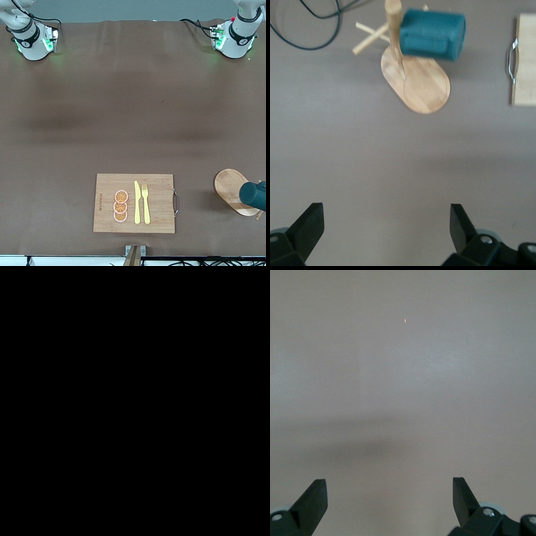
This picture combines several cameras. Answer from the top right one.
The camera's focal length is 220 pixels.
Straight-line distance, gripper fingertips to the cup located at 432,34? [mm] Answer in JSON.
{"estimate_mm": 292}

